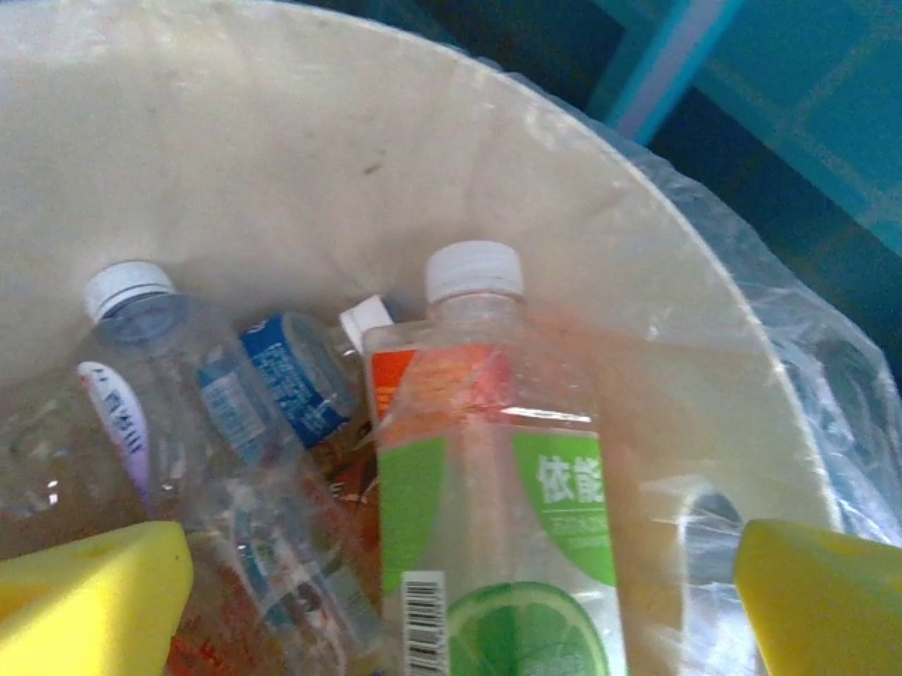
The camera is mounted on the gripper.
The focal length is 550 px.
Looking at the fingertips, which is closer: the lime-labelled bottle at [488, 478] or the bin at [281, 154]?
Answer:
the lime-labelled bottle
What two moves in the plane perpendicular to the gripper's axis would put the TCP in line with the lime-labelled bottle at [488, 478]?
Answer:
right: 0.8 cm, down: 2.2 cm
